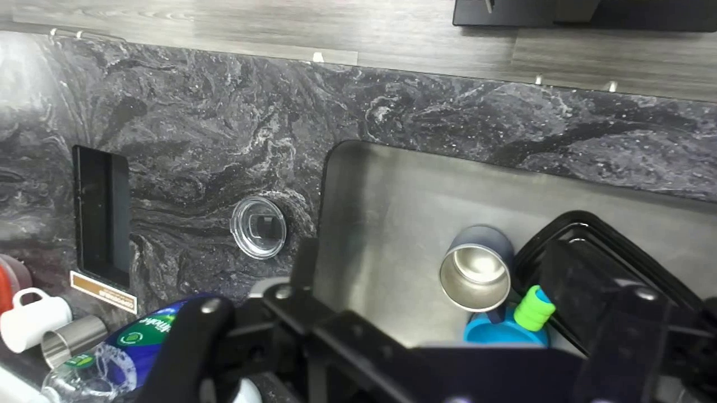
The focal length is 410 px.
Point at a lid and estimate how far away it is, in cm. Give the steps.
Position in the image: (257, 225)
Edge pixels: (236, 205), (280, 249)
Size in the image = sqrt((280 - 236)**2 + (249 - 205)**2) = 62 px
True size ~ 9.3 cm
Depth = focal length * true size / size in the image = 410 * 9.3 / 62 = 61.5 cm
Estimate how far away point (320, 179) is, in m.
0.534
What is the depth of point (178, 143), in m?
0.627
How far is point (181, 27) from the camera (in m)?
1.639
